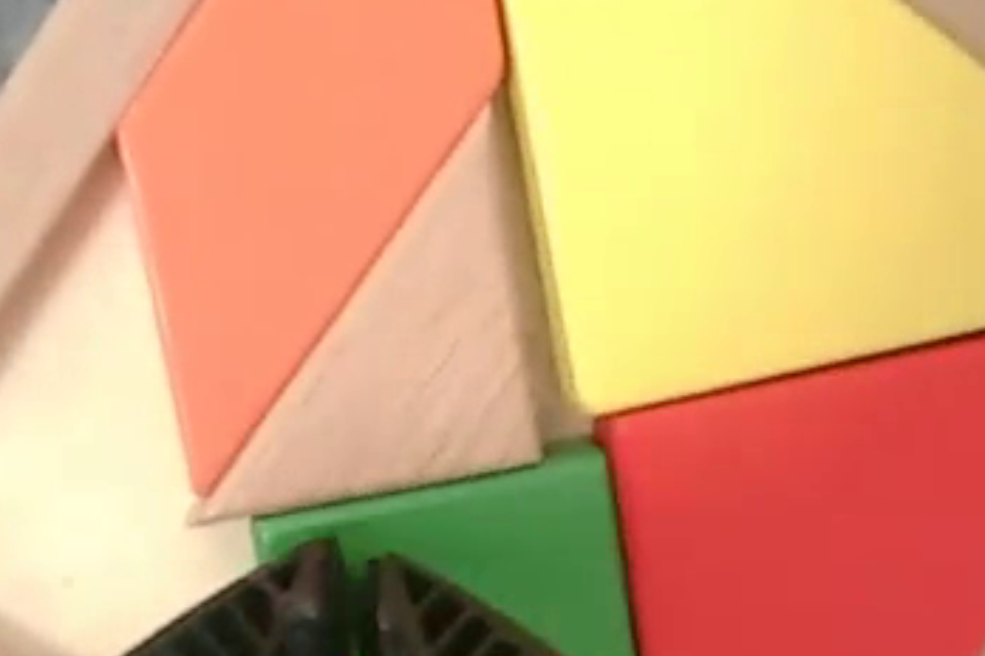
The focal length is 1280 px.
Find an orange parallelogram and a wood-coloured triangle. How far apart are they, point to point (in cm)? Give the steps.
Orange parallelogram: at (326, 97), depth ≈ 11.6 cm
Wood-coloured triangle: at (411, 383), depth ≈ 12.4 cm
Gap in the image plane ≈ 2.7 cm
Depth gap = 12.4 − 11.6 = 0.8 cm
Straight-line distance = √(gap in the image plane² + depth gap²) = √(2.7² + 0.8²) = 2.8 cm
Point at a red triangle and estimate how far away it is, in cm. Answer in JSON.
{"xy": [878, 552], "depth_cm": 13.1}
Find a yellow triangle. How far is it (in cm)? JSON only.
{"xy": [765, 97], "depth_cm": 12.0}
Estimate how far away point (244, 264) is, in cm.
11.8
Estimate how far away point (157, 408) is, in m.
0.127
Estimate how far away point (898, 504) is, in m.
0.130
